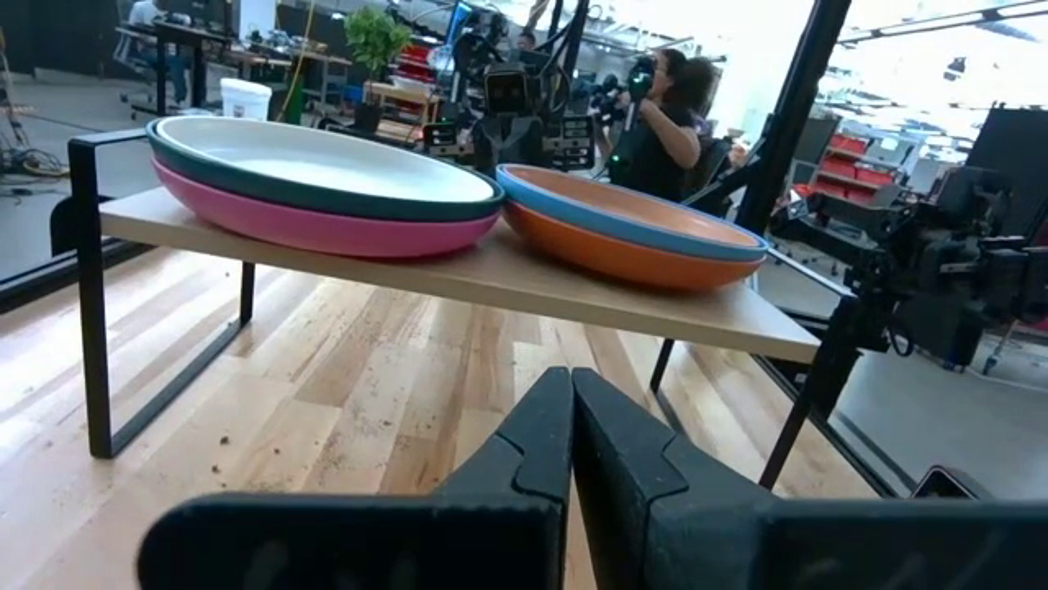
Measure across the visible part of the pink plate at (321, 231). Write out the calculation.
Physical size ≈ 14.7 cm
Edge pixels: (174, 195), (473, 243)
Apparent size = √((473 − 174)² + (243 − 195)²) = 303 px
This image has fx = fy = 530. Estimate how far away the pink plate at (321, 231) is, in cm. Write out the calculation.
Depth = focal length × physical size ÷ apparent size = 530 × 14.7 ÷ 303 = 25.7 cm
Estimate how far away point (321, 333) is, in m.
0.49
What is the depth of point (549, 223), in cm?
31.0
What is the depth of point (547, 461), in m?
0.07
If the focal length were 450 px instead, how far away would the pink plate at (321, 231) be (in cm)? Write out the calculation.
Depth = focal length × physical size ÷ apparent size = 450 × 14.7 ÷ 303 = 21.8 cm
